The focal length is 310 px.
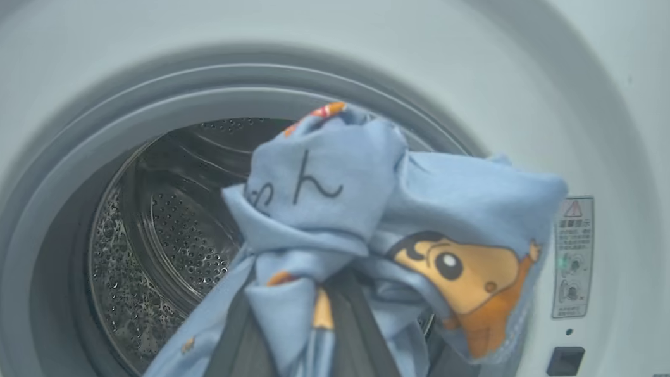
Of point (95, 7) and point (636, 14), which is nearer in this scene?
point (95, 7)

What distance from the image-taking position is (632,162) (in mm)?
175

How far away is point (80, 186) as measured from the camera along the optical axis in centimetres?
14.6

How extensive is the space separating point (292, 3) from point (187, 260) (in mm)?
490

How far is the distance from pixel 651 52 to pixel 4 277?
35.9 cm

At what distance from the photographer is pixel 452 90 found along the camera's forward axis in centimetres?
16.5

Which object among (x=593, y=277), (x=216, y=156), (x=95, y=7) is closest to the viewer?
(x=95, y=7)

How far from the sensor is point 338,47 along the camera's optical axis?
14.9cm

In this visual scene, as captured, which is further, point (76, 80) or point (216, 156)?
point (216, 156)

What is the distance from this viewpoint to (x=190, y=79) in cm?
14.0

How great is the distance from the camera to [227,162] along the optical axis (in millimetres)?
490

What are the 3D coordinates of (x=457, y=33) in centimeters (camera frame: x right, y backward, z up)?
(6.0, -15.7, 7.6)

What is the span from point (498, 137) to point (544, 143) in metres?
0.027

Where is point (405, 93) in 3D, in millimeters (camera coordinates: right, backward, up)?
(35, -162, 48)

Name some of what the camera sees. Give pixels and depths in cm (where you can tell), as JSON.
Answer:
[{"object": "grey gasket", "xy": [63, 158], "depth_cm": 13.9}, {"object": "clothes", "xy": [360, 222]}, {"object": "washing machine", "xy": [475, 51], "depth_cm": 16.1}]

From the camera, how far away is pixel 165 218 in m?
0.495

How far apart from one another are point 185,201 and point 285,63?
0.426 m

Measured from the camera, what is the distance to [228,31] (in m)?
0.138
